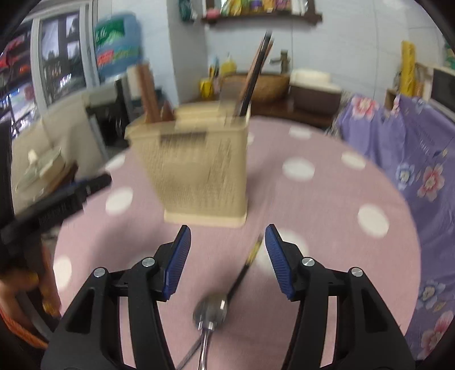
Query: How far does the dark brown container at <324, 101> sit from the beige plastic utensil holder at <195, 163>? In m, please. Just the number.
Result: 0.637
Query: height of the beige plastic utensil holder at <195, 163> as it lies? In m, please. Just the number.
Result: 0.153
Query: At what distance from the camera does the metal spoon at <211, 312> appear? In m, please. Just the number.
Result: 0.149
